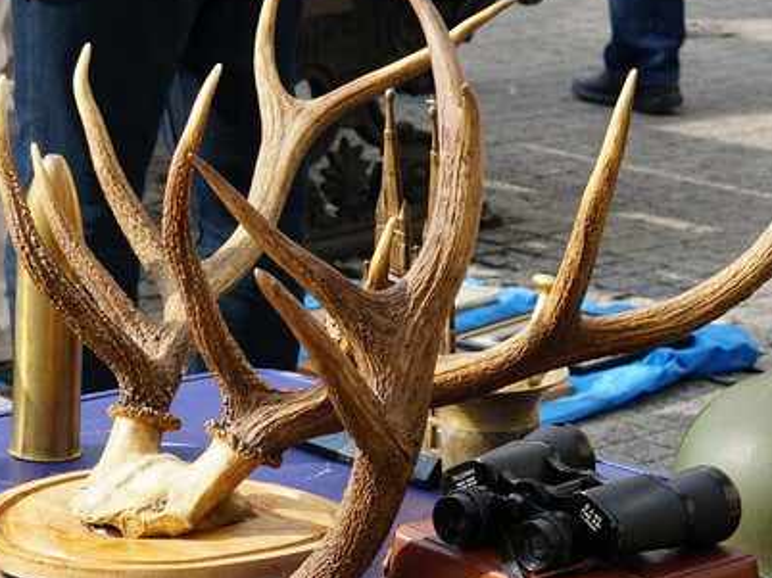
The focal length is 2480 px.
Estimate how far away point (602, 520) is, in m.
2.732
